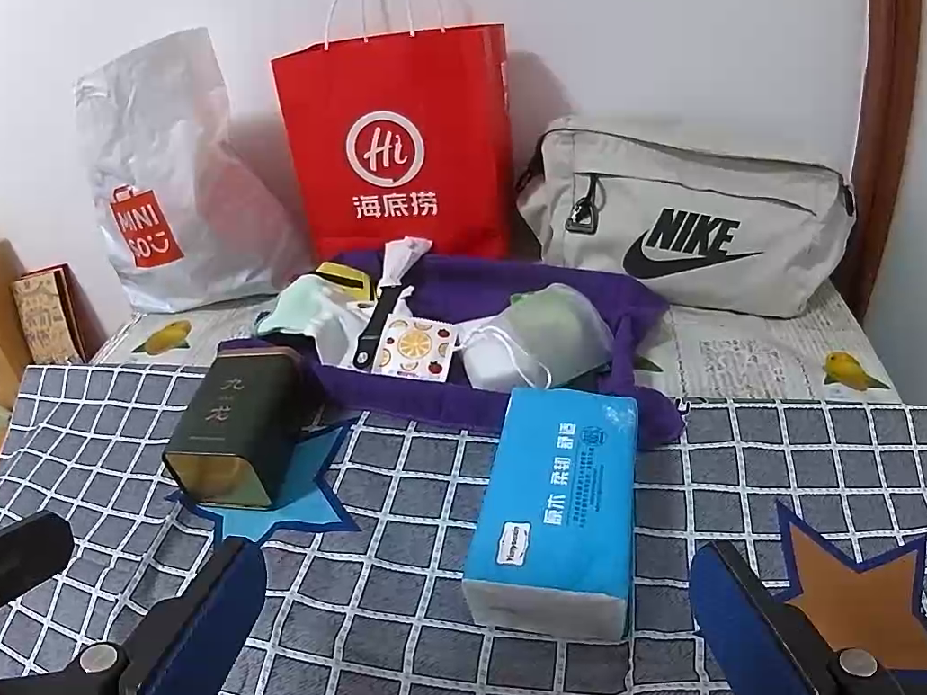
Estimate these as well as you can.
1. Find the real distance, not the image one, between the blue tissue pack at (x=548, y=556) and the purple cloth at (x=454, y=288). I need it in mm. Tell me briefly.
Close to 369 mm.
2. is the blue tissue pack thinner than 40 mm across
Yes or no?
No
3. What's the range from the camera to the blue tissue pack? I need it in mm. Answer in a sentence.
It's 280 mm away.
